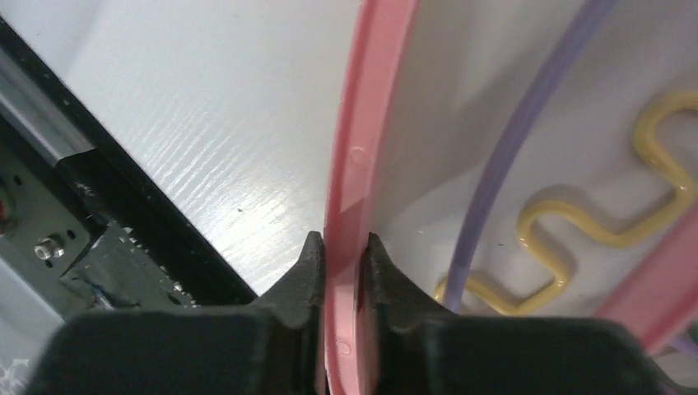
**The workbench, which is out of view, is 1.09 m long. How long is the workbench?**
The workbench is 1.09 m long.

**Is the yellow wavy bar located at (593, 222) nearer the camera than the spot at (147, 171), or is it the reverse? Tell me briefly.**
Closer: the yellow wavy bar located at (593, 222)

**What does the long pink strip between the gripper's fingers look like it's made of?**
It looks like it's made of plastic.

**Could you estimate how far the spot located at (510, 148) is from the camera? Tell me briefly.**
Roughly 0.124 metres from the viewpoint.

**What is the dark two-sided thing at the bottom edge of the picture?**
A robot gripper's fingers

**Which of the spot at (445, 148) and the spot at (248, 363) is the camera farther from? Answer in a sentence.**
That's the spot at (445, 148).

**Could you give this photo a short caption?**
Black gripper around a pink strip

